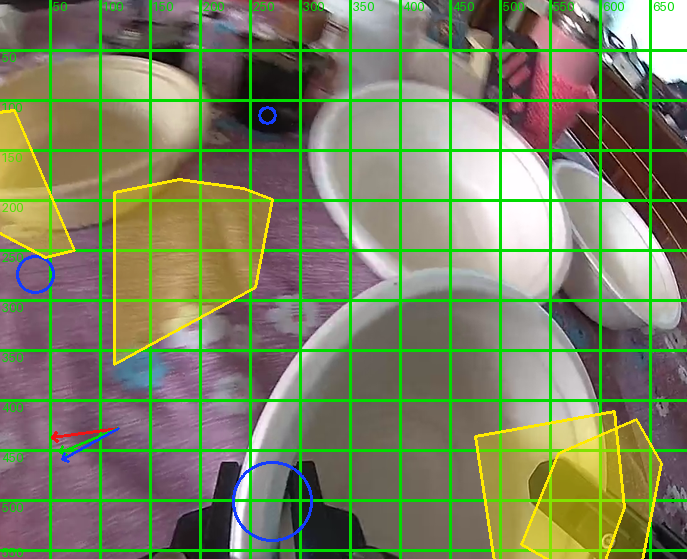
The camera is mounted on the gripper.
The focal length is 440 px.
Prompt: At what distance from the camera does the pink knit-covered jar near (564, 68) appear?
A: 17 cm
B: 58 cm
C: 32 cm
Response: C

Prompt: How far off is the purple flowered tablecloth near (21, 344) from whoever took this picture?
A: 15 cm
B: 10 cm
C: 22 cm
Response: A

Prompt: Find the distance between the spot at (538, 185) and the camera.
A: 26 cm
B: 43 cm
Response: A

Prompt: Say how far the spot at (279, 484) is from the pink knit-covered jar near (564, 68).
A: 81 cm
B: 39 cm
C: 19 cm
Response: B

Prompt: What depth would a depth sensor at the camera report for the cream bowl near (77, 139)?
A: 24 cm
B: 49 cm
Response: A

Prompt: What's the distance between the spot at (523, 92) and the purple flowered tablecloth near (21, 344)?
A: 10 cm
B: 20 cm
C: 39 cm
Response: C

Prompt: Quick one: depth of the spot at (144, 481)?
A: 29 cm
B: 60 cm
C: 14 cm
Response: C

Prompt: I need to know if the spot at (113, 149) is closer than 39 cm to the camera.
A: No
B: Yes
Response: B

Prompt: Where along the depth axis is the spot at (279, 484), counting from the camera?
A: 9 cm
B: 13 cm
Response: A

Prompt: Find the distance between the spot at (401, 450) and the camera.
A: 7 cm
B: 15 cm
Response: B

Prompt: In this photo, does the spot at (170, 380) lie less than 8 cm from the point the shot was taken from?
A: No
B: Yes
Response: A

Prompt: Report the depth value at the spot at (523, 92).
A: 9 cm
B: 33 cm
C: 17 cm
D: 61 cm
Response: B

